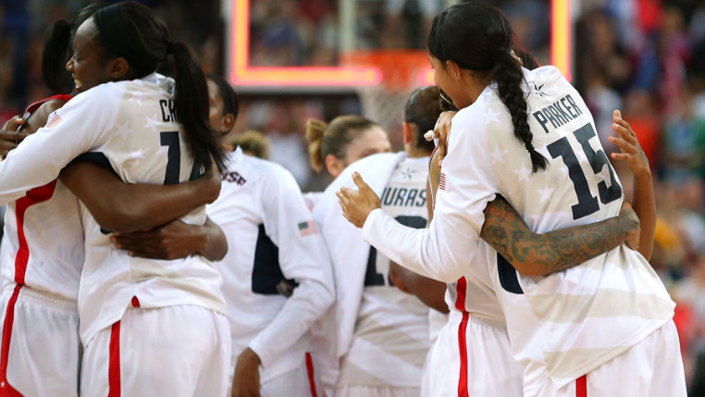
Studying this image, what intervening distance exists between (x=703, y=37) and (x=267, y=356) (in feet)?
53.4

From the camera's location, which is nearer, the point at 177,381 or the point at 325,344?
the point at 177,381

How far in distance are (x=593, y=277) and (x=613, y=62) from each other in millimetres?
17872

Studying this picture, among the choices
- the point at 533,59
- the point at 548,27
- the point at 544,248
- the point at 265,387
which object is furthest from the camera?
the point at 548,27

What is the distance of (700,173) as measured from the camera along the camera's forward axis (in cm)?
2239

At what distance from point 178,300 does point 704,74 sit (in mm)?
17819

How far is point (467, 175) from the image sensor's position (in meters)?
5.88

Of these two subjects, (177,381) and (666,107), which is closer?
(177,381)

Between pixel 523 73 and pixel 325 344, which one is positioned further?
pixel 325 344

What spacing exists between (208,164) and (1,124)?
16763mm

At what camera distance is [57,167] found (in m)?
6.21

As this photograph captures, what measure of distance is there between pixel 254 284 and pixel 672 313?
3.21 meters

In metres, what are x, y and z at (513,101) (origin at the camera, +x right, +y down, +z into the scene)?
(0.47, -0.28, 5.97)

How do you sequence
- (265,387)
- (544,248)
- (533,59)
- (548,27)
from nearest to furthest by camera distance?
(544,248) → (533,59) → (265,387) → (548,27)

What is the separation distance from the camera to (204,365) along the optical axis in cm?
660

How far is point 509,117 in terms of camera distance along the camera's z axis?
5964mm

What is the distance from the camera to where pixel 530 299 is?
592cm

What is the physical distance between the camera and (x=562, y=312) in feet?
19.2

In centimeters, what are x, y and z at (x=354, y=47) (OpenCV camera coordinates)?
(2, -163, 2205)

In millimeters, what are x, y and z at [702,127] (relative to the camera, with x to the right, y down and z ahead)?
(3902, -794, 22812)

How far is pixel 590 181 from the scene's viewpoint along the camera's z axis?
6037 millimetres

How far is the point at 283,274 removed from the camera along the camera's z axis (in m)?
9.02

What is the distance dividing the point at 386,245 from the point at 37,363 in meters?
1.15
